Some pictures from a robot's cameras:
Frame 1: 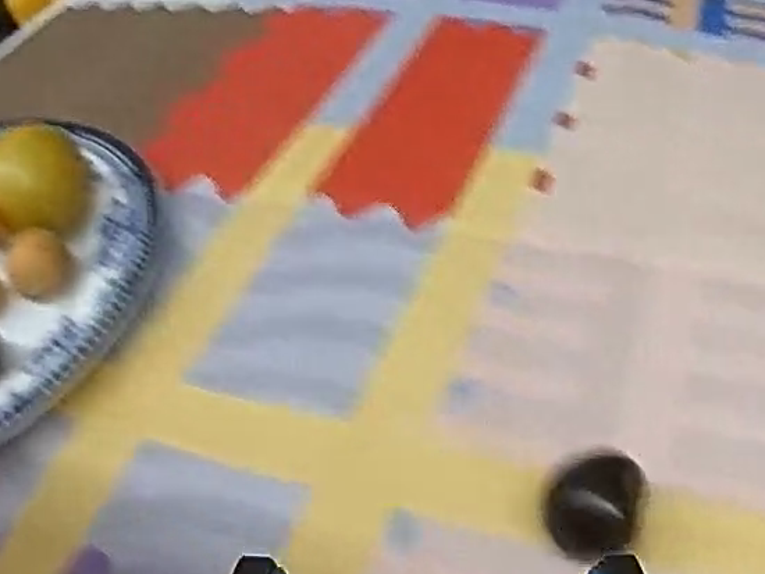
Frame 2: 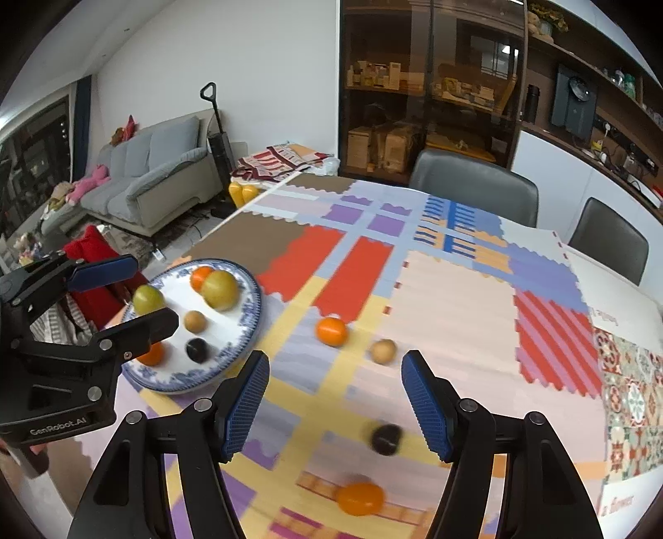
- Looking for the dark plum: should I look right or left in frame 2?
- Left
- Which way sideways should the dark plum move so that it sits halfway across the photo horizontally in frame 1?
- Left
